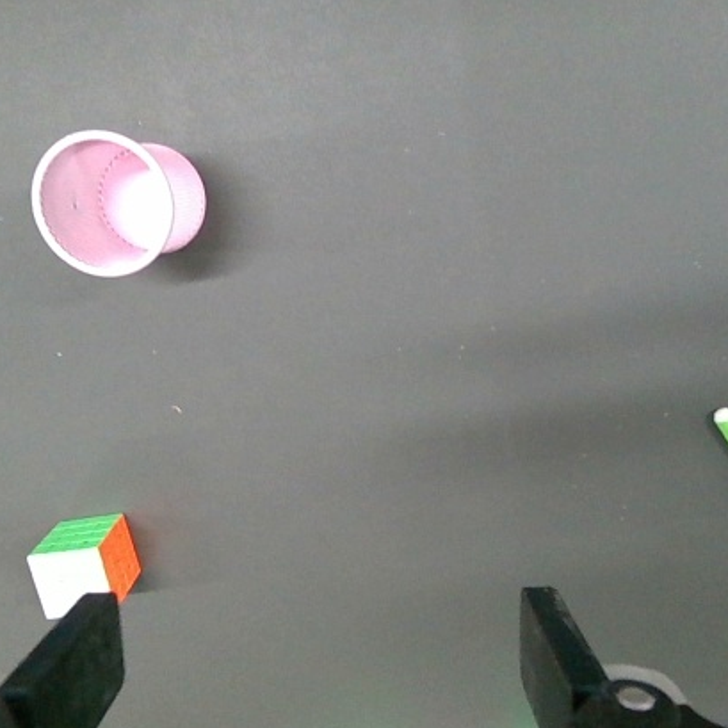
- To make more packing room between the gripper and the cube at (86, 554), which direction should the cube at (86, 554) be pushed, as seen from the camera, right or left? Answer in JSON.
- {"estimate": "left"}
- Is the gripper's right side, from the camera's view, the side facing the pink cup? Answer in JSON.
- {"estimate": "no"}
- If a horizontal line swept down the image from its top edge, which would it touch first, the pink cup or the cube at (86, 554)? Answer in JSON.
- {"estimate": "the pink cup"}
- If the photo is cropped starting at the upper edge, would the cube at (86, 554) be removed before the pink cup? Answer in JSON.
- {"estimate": "no"}
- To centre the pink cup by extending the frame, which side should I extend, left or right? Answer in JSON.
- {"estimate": "left"}
